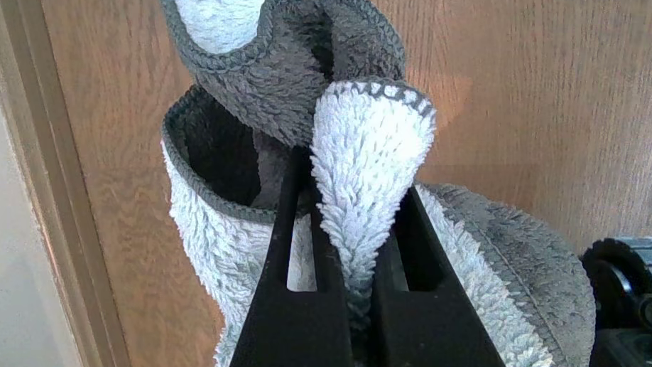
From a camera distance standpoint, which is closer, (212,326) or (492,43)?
(492,43)

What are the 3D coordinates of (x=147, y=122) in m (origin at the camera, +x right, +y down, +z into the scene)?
(-0.186, -0.063, 0.470)

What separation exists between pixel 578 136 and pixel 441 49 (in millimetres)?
177

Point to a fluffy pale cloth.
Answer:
[217, 3]

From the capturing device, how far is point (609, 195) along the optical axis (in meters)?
0.522

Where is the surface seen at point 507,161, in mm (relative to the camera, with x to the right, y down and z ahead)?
(193, -24, 501)

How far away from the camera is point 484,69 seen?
1.491 feet

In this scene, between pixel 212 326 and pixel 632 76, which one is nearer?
pixel 632 76

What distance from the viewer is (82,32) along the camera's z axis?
0.422 meters

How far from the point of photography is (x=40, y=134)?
43.1cm

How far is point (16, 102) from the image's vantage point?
402 mm

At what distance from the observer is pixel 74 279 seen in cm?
50.0

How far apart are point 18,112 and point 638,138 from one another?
2.008ft

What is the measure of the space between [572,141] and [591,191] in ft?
0.228

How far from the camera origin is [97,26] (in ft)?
1.380

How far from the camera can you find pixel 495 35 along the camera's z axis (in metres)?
0.440

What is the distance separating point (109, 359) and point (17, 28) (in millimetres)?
415
